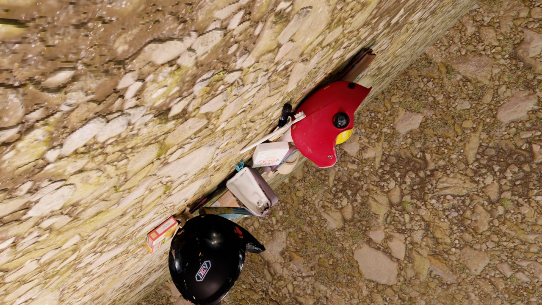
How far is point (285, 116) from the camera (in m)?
0.916
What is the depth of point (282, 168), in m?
1.438
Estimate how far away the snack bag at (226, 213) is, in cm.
121.2
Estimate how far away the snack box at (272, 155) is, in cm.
110.2
